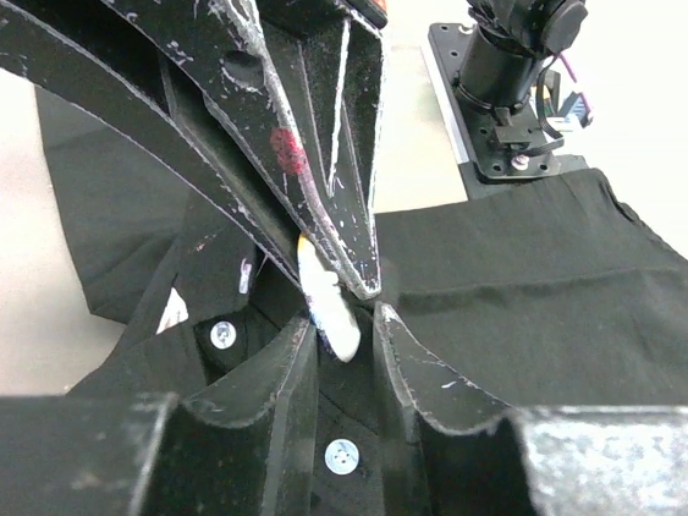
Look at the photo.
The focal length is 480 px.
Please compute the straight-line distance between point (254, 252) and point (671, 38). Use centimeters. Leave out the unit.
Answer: 57.0
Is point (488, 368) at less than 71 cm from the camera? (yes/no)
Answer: Yes
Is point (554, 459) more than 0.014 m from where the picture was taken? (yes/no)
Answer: Yes
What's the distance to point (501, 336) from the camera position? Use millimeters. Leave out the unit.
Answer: 306
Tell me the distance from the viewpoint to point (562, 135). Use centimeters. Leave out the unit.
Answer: 39.0
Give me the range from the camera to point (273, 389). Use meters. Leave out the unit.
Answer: 0.083
